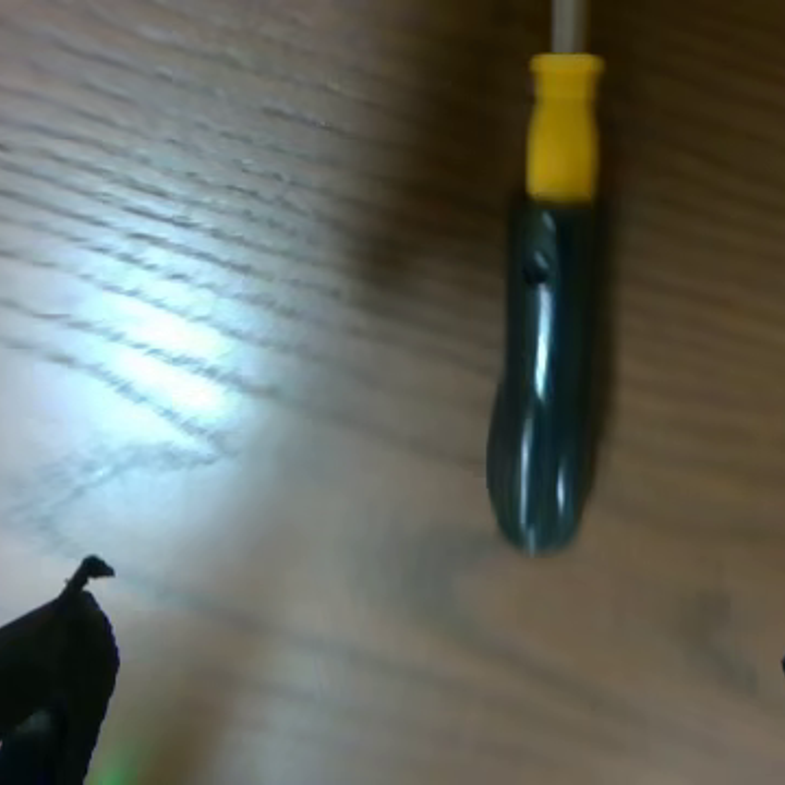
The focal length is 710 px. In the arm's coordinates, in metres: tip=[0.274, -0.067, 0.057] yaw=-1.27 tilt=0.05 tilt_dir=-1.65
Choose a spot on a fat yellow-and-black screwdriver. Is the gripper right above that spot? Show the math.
Fat yellow-and-black screwdriver: at (541, 450)
Spot straight below the gripper: (431, 410)
Offset right in the image ≈ 0.021 m
Offset up in the image ≈ 0.001 m
Image right, in the arm's axes = (cos(yaw), sin(yaw)) = (cos(-1.27), sin(-1.27)) = (0.296, -0.955)
Image up, in the arm's axes = (-sin(yaw), cos(yaw)) = (0.955, 0.296)
Move = offset right · image right + offset up · image up = 0.021 · (0.296, -0.955) + 0.001 · (0.955, 0.296) = (0.007, -0.020) m
Target = tip + move = (0.274, -0.067) + (0.007, -0.020) = (0.281, -0.087) m
Length of the move = √(0.007² + (-0.020)²) = 0.021 m
Lined up (within 0.02 m)? 0.021 ≥ 0.02, so no
